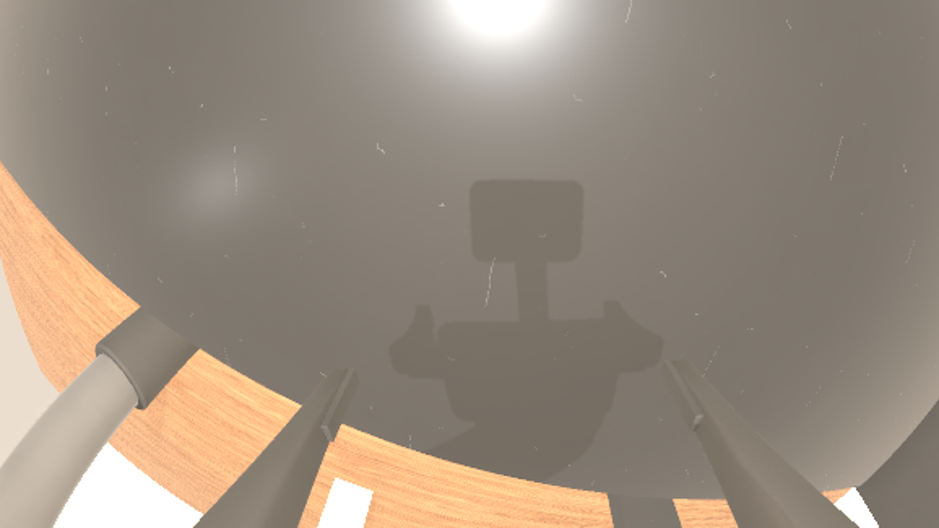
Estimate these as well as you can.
1. How far away from the viewer does the spot at pixel x=610, y=481 sit?
1: 10.3 in
2: 15.4 in
1
2. Is the spot at pixel x=907, y=251 right of the gripper or left of it?
1: right
2: left
1
3. My fingers vs the spot at pixel x=764, y=166: how far apart, left to right?
1: left 5.3 in
2: right 5.3 in
2
4. Before approaching the spot at pixel x=610, y=481, how far must I move horizontally and vertically to be lined up?
1: left 3.3 in and down 8.3 in
2: right 3.3 in and up 8.3 in
3: left 3.3 in and up 8.3 in
4: right 3.3 in and down 8.3 in
4
